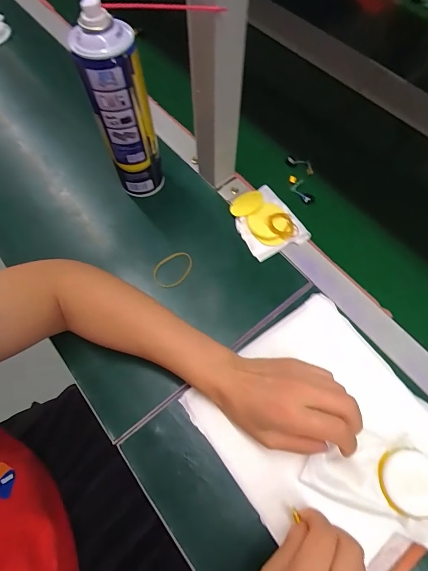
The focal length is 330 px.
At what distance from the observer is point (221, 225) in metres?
0.48

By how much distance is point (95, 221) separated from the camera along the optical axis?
502mm

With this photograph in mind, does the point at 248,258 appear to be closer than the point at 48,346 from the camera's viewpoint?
Yes

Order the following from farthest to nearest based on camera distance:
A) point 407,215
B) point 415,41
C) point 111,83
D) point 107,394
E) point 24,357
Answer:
point 415,41 → point 407,215 → point 24,357 → point 107,394 → point 111,83

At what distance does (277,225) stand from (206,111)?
17.3cm

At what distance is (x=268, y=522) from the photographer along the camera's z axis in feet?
1.03

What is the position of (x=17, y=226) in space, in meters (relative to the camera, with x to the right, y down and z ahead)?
(-0.284, -0.086, 0.478)

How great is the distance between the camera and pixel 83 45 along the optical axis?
0.32 meters

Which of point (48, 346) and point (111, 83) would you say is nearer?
point (111, 83)

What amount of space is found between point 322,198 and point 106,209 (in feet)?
1.09

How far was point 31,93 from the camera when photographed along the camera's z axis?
0.75 meters

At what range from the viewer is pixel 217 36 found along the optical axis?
343 millimetres

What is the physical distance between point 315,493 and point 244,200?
0.37 m

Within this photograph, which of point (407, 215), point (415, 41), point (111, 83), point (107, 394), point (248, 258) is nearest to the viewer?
point (111, 83)

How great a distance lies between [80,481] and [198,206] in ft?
1.29

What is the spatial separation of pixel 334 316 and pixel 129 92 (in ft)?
1.13

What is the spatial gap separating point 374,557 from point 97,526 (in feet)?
0.95

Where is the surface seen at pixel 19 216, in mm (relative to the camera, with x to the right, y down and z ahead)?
(-287, -102, 487)

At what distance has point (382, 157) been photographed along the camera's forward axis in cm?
89.7

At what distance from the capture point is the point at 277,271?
1.462 ft

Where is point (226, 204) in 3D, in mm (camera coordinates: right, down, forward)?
(19, -121, 493)

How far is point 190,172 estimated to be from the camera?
1.693 ft

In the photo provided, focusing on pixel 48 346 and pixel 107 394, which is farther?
pixel 48 346
